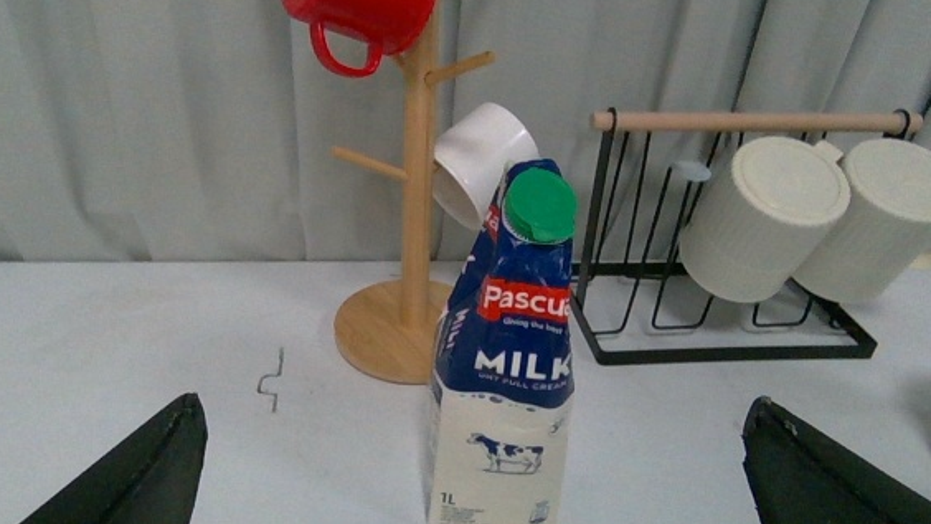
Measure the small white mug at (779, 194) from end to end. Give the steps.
Actual size ~ 12.6 cm
Opposite edges: (702, 285), (824, 142)
Size in the image = sqrt((824 - 702)**2 + (285 - 142)**2) = 188 px
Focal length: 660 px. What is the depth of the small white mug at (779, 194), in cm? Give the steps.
Distance from the camera = focal length * actual size / size in the image = 660 * 12.6 / 188 = 44.2 cm
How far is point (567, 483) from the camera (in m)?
0.41
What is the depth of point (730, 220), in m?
0.44
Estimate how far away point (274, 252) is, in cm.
62.1
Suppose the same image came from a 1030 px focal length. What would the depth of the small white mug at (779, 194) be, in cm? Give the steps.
Distance from the camera = focal length * actual size / size in the image = 1030 * 12.6 / 188 = 69.0 cm
